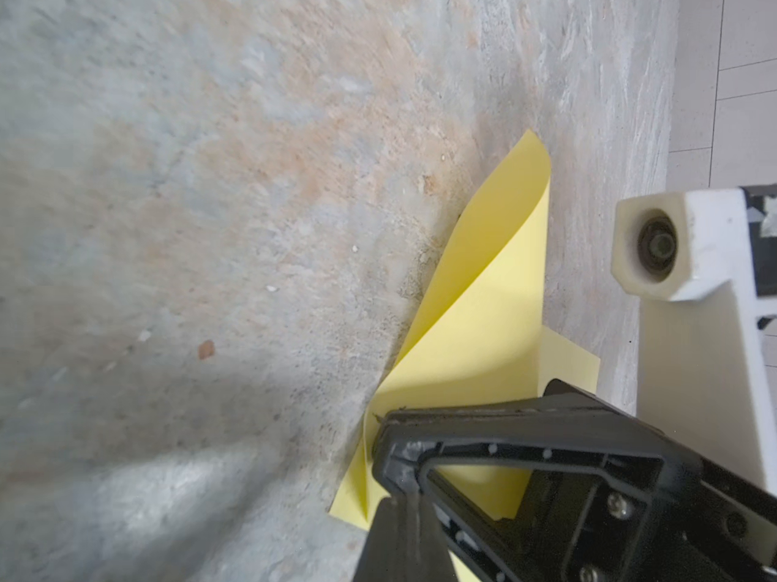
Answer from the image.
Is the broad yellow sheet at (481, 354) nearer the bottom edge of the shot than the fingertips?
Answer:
No
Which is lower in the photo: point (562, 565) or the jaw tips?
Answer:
Point (562, 565)
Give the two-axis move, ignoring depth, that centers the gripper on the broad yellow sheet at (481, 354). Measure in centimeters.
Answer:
2.4 cm to the right, 0.5 cm up
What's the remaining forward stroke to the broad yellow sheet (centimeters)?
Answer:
Approx. 4.8 cm
